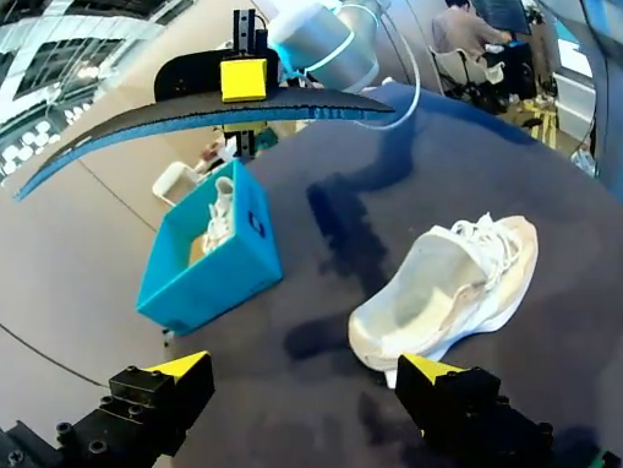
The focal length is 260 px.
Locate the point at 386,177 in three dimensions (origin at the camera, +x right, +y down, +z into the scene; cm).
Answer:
(16.0, -12.4, 53.3)

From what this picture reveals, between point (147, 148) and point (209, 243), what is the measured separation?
227.8 cm

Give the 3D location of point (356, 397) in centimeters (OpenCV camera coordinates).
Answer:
(6.0, 20.9, 28.3)

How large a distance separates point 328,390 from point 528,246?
1.057ft

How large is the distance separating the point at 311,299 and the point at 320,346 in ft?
0.285

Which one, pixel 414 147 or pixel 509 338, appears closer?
pixel 509 338

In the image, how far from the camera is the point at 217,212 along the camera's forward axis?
1.972ft

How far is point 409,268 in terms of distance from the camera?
10.61 inches

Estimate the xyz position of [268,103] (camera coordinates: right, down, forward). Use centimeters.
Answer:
(-1.7, -5.4, 9.6)

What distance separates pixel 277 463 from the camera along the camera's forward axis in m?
0.253

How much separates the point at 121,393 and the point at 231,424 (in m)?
0.386

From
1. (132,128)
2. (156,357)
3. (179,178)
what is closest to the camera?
(132,128)

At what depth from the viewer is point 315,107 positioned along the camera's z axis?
0.311ft

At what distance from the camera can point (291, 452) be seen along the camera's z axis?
0.260 meters

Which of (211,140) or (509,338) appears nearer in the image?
(509,338)

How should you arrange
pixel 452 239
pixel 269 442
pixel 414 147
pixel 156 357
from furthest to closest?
pixel 156 357, pixel 414 147, pixel 269 442, pixel 452 239

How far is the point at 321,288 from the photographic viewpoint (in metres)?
0.429

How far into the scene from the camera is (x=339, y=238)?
48.6 centimetres

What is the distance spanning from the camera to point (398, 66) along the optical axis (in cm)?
180.7

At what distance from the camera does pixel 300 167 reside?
0.748m

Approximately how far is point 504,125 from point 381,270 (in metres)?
0.482

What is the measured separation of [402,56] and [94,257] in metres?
2.914

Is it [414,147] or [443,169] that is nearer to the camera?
[443,169]
